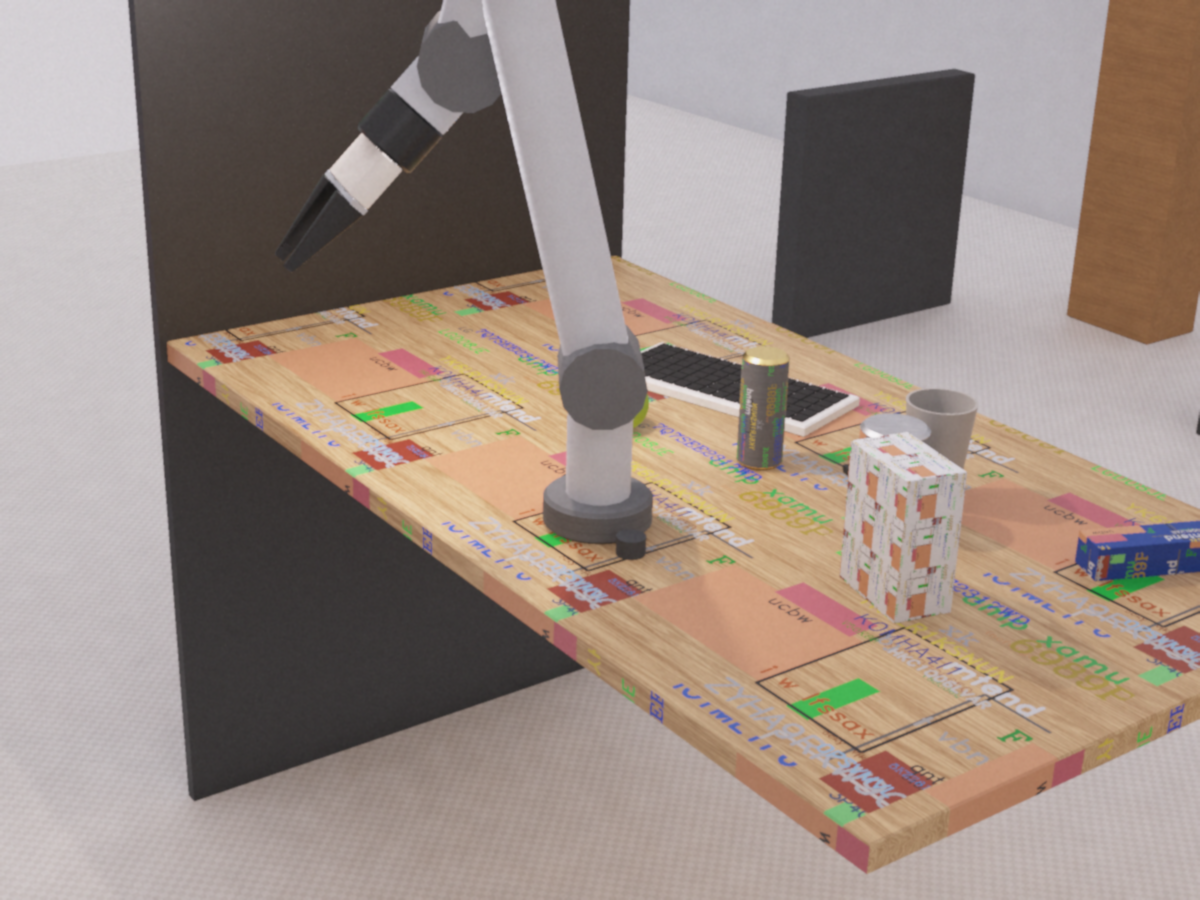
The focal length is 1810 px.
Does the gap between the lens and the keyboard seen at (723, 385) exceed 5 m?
no
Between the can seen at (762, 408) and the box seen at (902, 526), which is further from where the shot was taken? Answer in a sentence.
That would be the can.
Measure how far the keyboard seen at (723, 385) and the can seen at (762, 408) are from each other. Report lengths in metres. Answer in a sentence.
I'd say 0.23 m.
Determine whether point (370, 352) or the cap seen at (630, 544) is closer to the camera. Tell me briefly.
The cap seen at (630, 544).
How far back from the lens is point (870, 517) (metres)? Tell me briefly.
About 1.75 m.
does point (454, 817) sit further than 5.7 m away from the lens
no
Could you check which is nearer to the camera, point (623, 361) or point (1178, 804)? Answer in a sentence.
Point (623, 361) is closest.
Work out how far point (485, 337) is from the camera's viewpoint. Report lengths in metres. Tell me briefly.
2.44 m, roughly.
